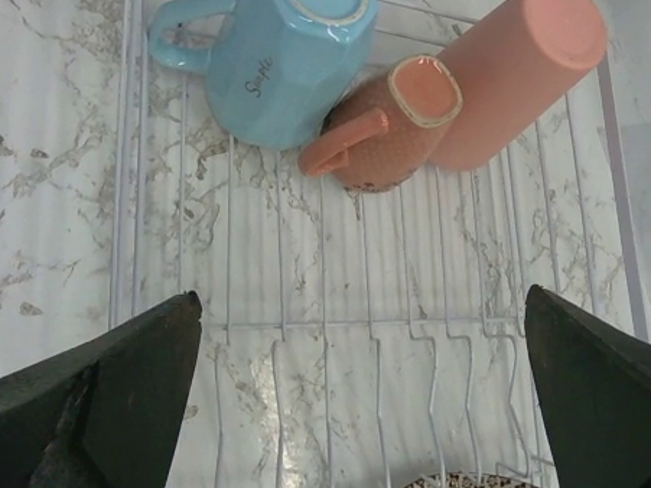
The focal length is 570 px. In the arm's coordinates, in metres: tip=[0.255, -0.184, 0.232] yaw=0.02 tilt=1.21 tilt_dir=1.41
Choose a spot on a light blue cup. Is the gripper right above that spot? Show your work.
Light blue cup: at (280, 46)
Where the gripper would land: (209, 362)
Error right in the picture ~ 0.002 m
Error up in the picture ~ 0.142 m
Picture right, in the arm's axes = (cos(yaw), sin(yaw)) = (cos(0.02), sin(0.02)) = (1.000, 0.020)
Picture up, in the arm's axes = (-sin(yaw), cos(yaw)) = (-0.020, 1.000)
Move = error right * picture right + error up * picture up = 0.002 * (1.000, 0.020) + 0.142 * (-0.020, 1.000) = (-0.001, 0.142) m
Goal = tip + move = (0.255, -0.184) + (-0.001, 0.142) = (0.254, -0.042) m
Length of the move = sqrt((-0.001)**2 + 0.142**2) = 0.142 m
Lined up (within 0.02 m)? 0.142 >= 0.02, so no
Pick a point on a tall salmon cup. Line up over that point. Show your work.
Tall salmon cup: at (518, 65)
Where the gripper would land: (209, 362)
Error right in the picture ~ 0.134 m
Error up in the picture ~ 0.156 m
Picture right, in the arm's axes = (cos(yaw), sin(yaw)) = (cos(0.02), sin(0.02)) = (1.000, 0.020)
Picture up, in the arm's axes = (-sin(yaw), cos(yaw)) = (-0.020, 1.000)
Move = error right * picture right + error up * picture up = 0.134 * (1.000, 0.020) + 0.156 * (-0.020, 1.000) = (0.131, 0.159) m
Goal = tip + move = (0.255, -0.184) + (0.131, 0.159) = (0.386, -0.025) m
Length of the move = sqrt(0.131**2 + 0.159**2) = 0.206 m
Lined up before the move (within 0.02 m)? 0.206 >= 0.02, so no
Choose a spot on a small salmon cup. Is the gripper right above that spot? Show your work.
Small salmon cup: at (396, 124)
Where the gripper would land: (209, 362)
Error right in the picture ~ 0.073 m
Error up in the picture ~ 0.124 m
Picture right, in the arm's axes = (cos(yaw), sin(yaw)) = (cos(0.02), sin(0.02)) = (1.000, 0.020)
Picture up, in the arm's axes = (-sin(yaw), cos(yaw)) = (-0.020, 1.000)
Move = error right * picture right + error up * picture up = 0.073 * (1.000, 0.020) + 0.124 * (-0.020, 1.000) = (0.071, 0.125) m
Goal = tip + move = (0.255, -0.184) + (0.071, 0.125) = (0.326, -0.059) m
Length of the move = sqrt(0.071**2 + 0.125**2) = 0.144 m
Lined up (within 0.02 m)? 0.144 >= 0.02, so no
